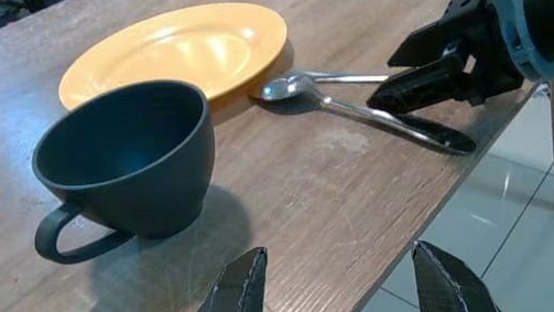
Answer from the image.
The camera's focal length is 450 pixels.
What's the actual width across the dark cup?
8.3 centimeters

